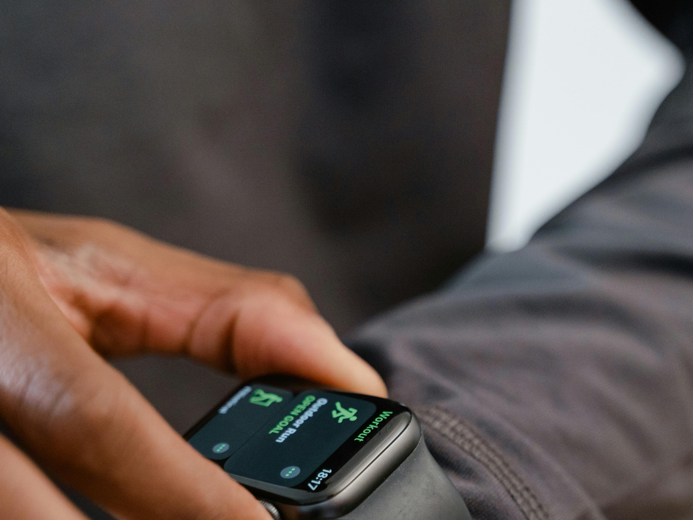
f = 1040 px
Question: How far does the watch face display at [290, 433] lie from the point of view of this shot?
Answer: 19.5 centimeters

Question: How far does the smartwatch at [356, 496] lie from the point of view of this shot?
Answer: 18.2 centimeters

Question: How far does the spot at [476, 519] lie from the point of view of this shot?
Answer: 19.3 centimeters

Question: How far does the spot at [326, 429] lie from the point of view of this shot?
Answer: 19.3 centimeters

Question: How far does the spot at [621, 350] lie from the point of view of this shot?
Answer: 22.4 centimeters

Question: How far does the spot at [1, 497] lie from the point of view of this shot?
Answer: 14.2 centimeters

